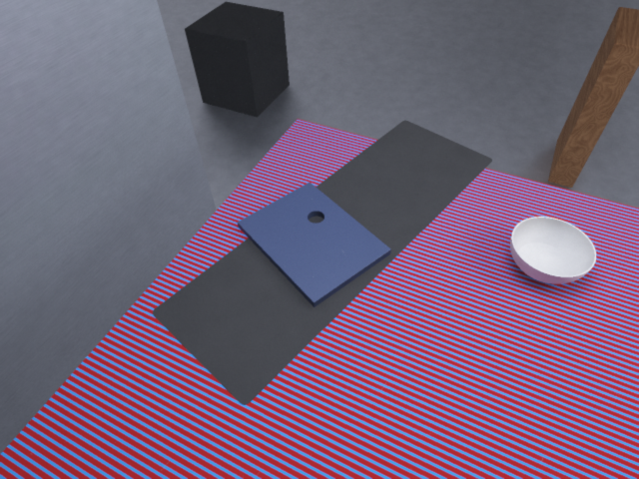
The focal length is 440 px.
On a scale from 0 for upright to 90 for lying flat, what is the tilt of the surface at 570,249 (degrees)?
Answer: 38 degrees.
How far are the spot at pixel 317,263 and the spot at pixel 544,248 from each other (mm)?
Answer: 359 mm.
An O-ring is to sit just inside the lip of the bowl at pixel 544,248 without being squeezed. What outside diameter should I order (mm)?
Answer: 112 mm.
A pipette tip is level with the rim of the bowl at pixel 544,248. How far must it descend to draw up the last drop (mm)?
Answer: 39 mm.
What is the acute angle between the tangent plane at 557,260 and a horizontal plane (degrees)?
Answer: 0 degrees.
